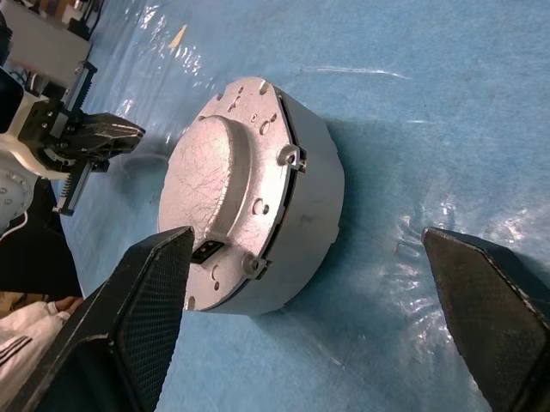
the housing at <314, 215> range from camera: 11 centimetres.
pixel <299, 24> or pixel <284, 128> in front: Pixel <284, 128>.
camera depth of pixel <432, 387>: 10 centimetres.
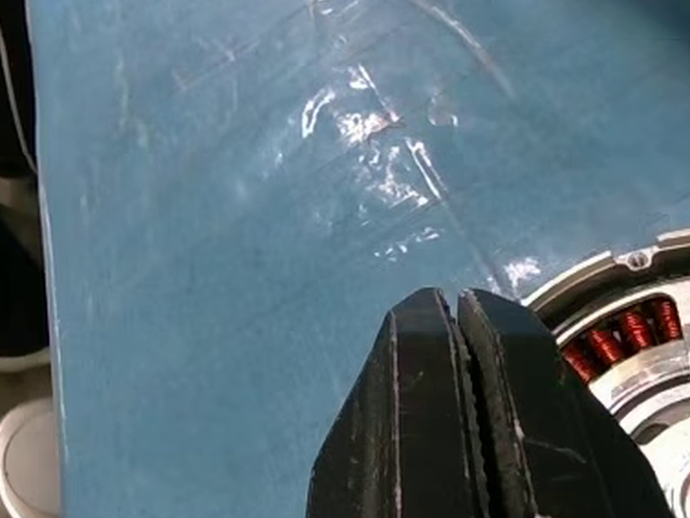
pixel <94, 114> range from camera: 32 centimetres.
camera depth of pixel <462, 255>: 19 centimetres.
